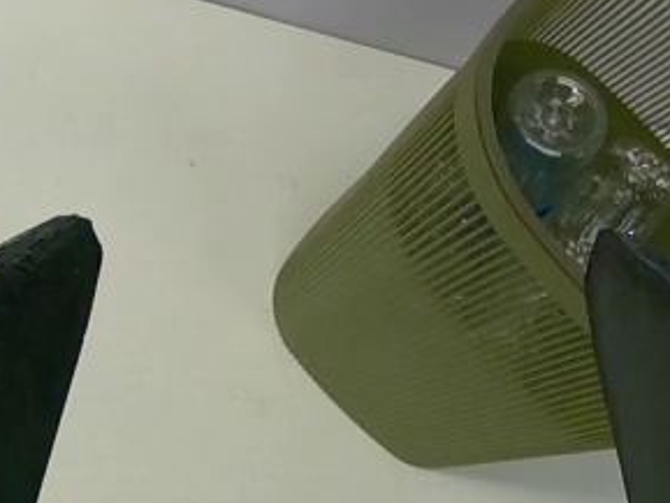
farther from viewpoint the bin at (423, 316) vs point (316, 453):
Point (316, 453).
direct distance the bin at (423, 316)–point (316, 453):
18.6 cm.
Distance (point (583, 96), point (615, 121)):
7.0 cm.
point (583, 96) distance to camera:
54.7 cm.
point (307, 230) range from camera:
69.4 cm.
